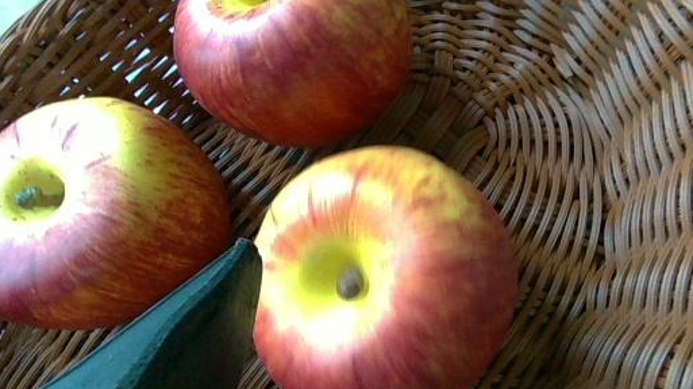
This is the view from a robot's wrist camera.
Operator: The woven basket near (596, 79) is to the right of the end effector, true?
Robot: yes
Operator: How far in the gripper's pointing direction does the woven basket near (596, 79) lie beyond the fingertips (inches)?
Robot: 4.5
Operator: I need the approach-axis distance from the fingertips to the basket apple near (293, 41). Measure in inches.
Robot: 2.6
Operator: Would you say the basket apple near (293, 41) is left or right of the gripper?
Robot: left
